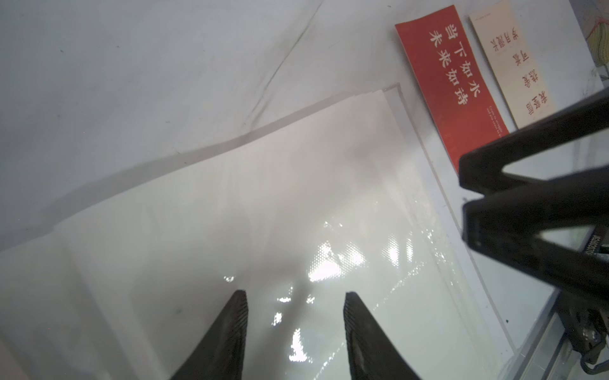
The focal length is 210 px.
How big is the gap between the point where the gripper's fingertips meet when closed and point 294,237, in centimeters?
3.7

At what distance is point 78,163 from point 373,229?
161mm

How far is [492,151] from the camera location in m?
0.080

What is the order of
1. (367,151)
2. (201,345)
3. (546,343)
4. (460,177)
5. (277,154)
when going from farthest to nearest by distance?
(546,343) > (367,151) > (277,154) > (460,177) > (201,345)

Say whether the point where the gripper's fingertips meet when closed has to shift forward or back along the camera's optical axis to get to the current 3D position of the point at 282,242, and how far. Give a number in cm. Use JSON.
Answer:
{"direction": "forward", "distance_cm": 2.6}

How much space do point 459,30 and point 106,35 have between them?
28.8 cm

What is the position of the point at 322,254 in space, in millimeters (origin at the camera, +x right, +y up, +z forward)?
(13, -39, 130)

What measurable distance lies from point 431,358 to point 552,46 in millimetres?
408

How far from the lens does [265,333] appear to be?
0.112 m

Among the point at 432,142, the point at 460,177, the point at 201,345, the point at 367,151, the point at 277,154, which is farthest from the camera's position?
the point at 432,142

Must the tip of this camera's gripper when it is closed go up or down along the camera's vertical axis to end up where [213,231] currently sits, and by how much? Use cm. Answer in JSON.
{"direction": "up", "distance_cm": 2.9}

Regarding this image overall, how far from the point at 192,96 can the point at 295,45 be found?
0.075 metres

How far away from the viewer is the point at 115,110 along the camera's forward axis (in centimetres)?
10.4

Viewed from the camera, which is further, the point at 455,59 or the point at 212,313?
the point at 455,59

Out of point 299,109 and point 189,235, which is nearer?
point 189,235

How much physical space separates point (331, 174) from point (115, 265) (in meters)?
0.116

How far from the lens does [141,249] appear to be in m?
0.095

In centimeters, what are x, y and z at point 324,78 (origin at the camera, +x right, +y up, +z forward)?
(1.5, 7.0, 14.8)

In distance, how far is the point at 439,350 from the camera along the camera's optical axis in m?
0.152

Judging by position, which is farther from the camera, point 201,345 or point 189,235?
point 189,235

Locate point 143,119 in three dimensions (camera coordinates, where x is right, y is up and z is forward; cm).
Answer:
(-8.0, 3.1, 10.8)

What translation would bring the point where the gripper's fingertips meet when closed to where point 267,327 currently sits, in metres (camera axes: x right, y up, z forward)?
(-0.018, -0.020, 0.017)

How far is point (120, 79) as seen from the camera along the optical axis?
10.6cm

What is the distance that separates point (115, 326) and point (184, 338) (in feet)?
0.091

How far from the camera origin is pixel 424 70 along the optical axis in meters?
0.190

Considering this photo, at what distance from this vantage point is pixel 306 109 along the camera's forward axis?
140 millimetres

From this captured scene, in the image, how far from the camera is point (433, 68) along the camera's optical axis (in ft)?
0.645
